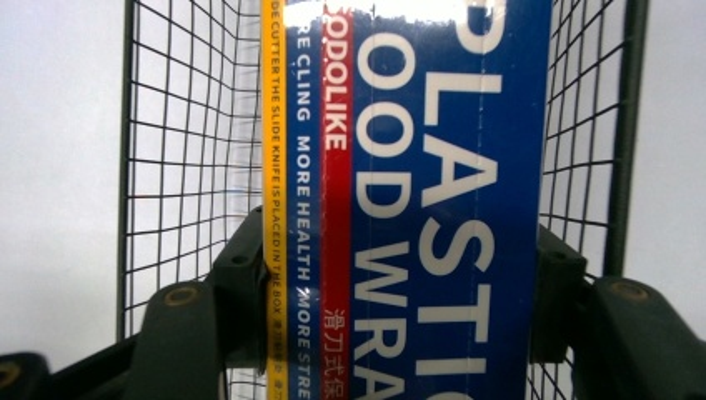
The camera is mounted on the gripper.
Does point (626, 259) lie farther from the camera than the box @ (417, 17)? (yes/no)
Yes
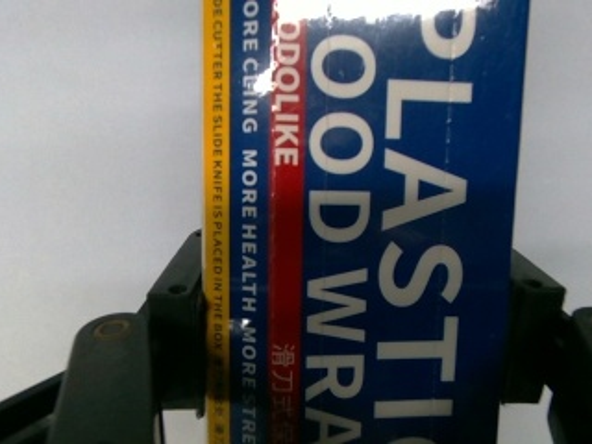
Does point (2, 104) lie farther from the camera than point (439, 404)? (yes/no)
Yes
